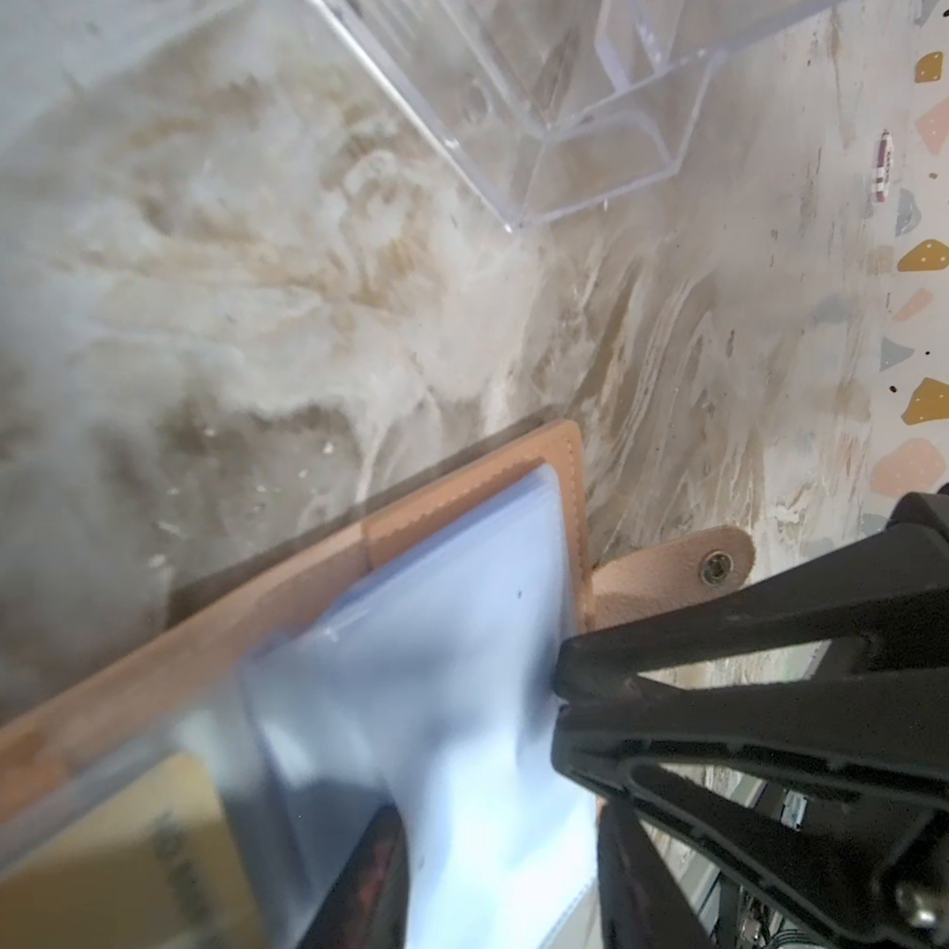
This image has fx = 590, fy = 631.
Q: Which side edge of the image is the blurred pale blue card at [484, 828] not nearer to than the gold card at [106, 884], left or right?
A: Left
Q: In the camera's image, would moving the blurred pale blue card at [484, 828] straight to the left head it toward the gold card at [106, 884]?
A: Yes
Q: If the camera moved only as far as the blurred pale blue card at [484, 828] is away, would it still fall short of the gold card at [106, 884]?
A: No
